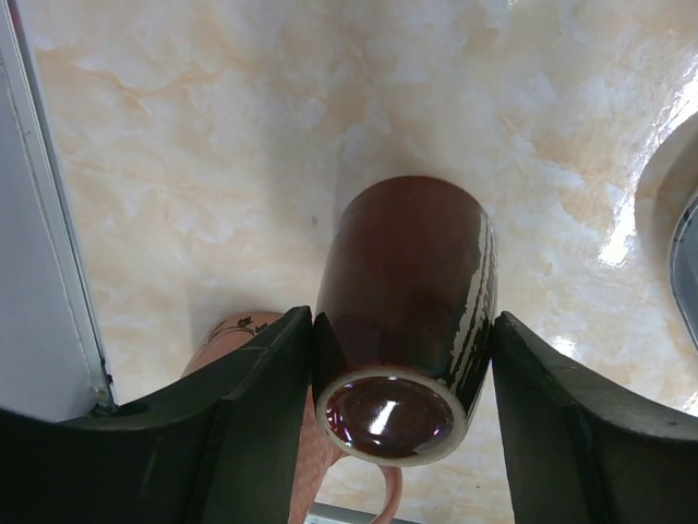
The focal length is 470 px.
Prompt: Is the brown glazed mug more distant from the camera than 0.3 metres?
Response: No

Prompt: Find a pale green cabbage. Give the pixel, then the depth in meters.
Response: I can't spot any pale green cabbage.

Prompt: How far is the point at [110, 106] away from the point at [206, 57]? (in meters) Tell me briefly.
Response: roughly 0.046 metres

